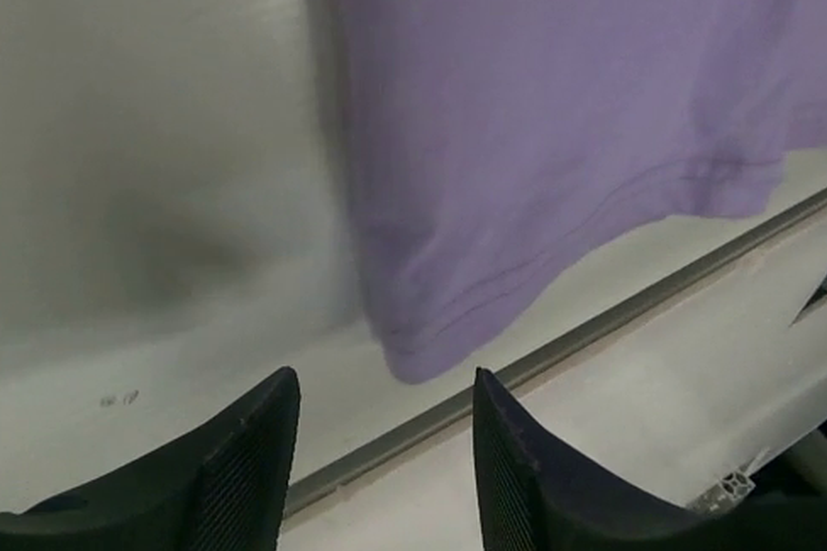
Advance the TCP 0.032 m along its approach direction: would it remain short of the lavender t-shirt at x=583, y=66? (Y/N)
Y
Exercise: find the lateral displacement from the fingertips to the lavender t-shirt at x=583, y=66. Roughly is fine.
Right: 0.05 m
